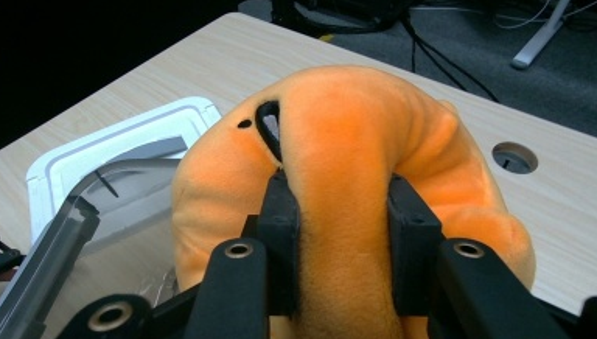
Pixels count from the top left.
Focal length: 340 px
which farther point (512, 95) vs point (498, 45)	point (498, 45)
point (238, 151) observed depth (centimetres)	11.0
point (431, 263) or point (90, 279) nearer camera	point (431, 263)
distance camera to point (555, 248) (centimetres)	31.5
